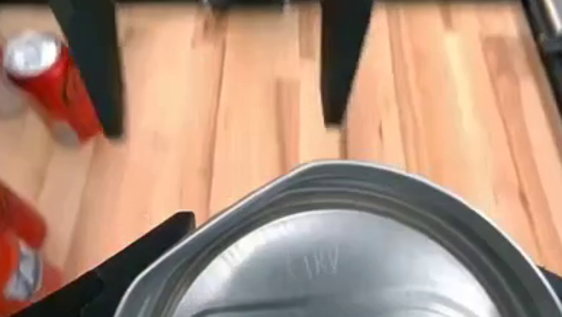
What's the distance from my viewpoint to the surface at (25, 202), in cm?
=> It's roughly 44cm from the lens.
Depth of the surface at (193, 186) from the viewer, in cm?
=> The depth is 50cm.
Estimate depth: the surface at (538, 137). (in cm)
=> Close to 52cm.
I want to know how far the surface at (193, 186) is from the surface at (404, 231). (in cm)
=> Around 44cm.
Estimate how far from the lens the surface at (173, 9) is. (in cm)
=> Estimated at 63cm.
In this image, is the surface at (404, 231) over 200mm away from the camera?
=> No.
